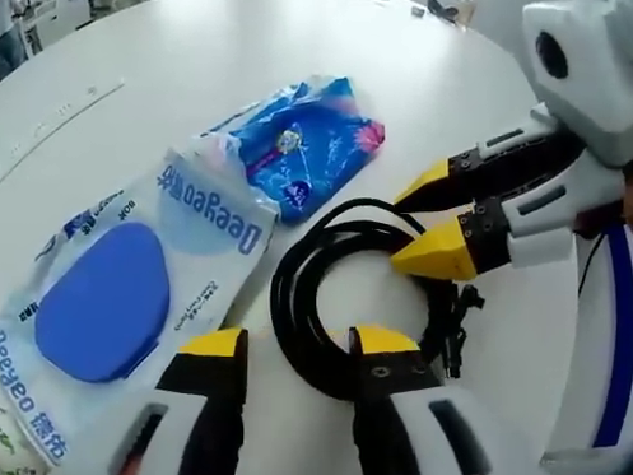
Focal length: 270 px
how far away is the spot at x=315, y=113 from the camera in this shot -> About 0.194 meters.
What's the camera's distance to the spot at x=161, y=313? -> About 0.116 meters.
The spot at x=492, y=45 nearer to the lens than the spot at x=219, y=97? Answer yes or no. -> No.
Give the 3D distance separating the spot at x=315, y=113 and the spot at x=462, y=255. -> About 0.151 meters.
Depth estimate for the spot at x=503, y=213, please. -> About 0.099 meters.
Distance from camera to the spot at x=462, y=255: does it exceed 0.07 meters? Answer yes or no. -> Yes.
